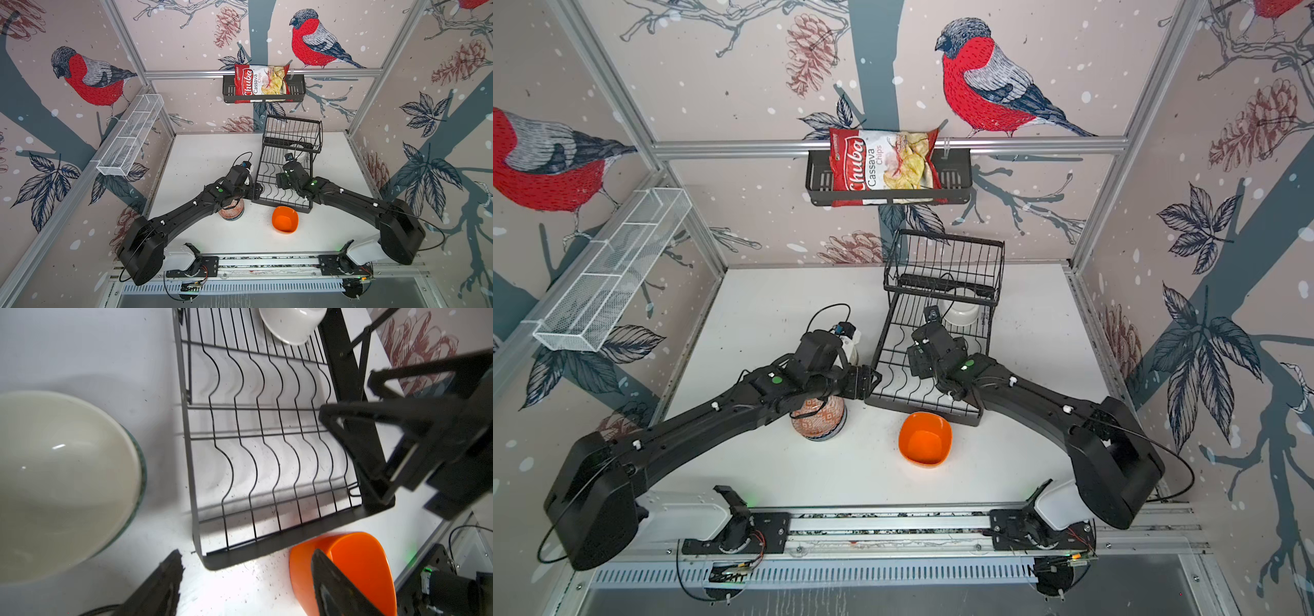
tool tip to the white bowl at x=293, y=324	31 cm
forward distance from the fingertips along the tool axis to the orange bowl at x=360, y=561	9 cm
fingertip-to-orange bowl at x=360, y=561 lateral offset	16 cm to the right
